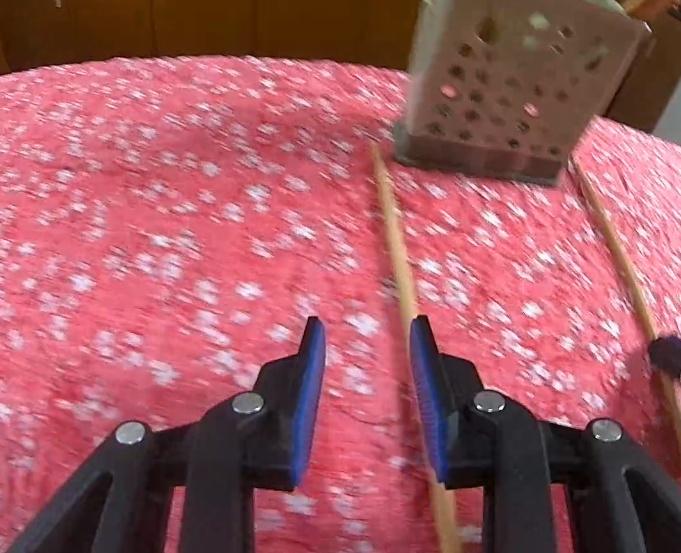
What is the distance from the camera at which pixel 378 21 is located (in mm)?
1112

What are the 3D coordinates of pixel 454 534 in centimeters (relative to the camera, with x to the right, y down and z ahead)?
(4.2, 10.3, 12.5)

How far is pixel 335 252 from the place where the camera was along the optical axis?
20.1 cm

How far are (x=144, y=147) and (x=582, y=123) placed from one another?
297mm

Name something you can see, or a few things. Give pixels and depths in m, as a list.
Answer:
- perforated grey utensil holder (516, 71): 0.184 m
- red flowered tablecloth (113, 232): 0.192 m

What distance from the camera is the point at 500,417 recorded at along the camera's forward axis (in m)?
0.074

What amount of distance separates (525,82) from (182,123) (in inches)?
9.21

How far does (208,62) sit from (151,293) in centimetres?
24.7

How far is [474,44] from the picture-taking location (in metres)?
0.173

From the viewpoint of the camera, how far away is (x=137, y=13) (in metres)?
1.002

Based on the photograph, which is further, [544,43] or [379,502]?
[544,43]

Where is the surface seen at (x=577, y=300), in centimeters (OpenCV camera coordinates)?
(13.4, 1.7, 19.6)

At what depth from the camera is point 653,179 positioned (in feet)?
0.958

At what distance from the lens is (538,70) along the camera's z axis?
0.181 meters

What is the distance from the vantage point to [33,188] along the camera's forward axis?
8.02 inches

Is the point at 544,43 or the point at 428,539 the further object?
the point at 544,43

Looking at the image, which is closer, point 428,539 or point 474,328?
point 428,539

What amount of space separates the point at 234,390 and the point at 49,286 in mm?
118
